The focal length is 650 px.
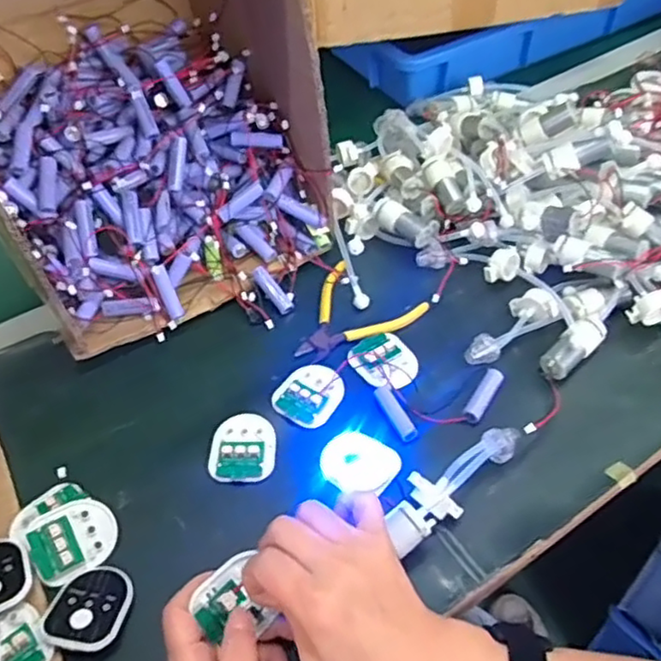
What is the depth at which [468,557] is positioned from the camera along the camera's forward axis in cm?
43.9

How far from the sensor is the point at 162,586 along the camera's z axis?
0.44 metres

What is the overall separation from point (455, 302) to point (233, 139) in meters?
0.27

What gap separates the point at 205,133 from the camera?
2.075 feet

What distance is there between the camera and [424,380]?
1.796 feet

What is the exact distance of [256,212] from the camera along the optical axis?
2.101 feet

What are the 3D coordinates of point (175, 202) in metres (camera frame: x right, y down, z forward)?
(-0.147, -0.121, 0.613)

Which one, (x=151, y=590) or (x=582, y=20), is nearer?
(x=151, y=590)

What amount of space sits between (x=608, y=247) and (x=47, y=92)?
0.53m

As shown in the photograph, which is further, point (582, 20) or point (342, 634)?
point (582, 20)

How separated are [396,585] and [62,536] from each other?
24.1 cm

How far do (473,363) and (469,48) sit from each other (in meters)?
0.45

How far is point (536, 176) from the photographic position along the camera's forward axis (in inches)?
25.24

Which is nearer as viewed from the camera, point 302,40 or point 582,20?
point 302,40

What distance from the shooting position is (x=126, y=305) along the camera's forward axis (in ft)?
1.94

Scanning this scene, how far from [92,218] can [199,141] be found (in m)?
0.12

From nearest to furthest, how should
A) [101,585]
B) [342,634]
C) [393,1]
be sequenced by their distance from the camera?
[342,634], [101,585], [393,1]

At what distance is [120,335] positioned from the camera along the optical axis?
57.2 cm

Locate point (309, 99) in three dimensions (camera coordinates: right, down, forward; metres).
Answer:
(-0.018, -0.200, 0.563)

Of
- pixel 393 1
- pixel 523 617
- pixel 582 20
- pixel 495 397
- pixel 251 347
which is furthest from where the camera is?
pixel 523 617

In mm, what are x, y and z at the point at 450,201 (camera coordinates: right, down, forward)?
(120, -129, 647)

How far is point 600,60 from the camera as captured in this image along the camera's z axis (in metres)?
0.92

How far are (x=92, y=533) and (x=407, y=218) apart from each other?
38.7 cm
